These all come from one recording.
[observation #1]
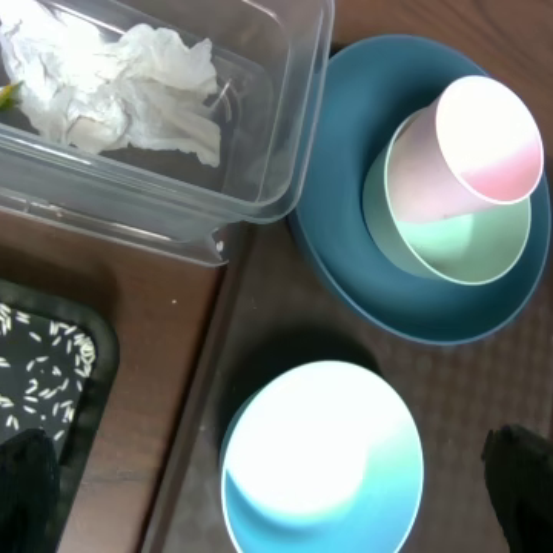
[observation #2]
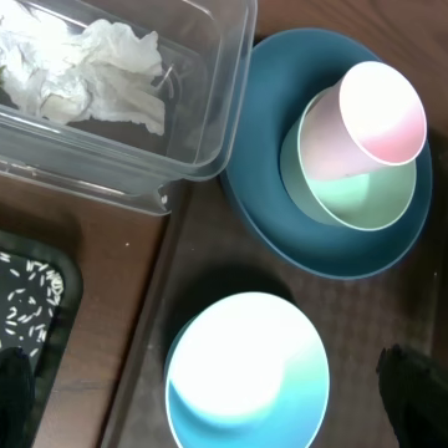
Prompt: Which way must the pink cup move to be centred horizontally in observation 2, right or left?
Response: left

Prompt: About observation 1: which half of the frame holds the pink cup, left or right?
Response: right

